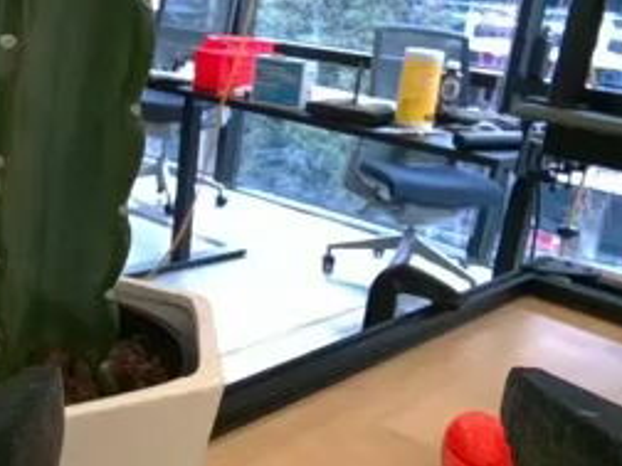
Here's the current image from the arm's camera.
> The surface at x=203, y=72 to the surface at x=285, y=324, how far?
A) 0.8 metres
B) 0.3 metres
C) 0.5 metres
A
> The surface at x=290, y=447 to the surface at x=346, y=60, how far?
A) 7.5 metres
B) 35.9 metres
C) 16.4 metres
D) 3.4 metres
D
> The surface at x=151, y=255 to the surface at x=470, y=240, how far?
A) 2.1 metres
B) 1.3 metres
C) 3.4 metres
D) 5.5 metres
B
> i need the depth for the surface at x=203, y=72
A) 3.3 metres
B) 2.3 metres
C) 4.7 metres
D) 1.7 metres
B
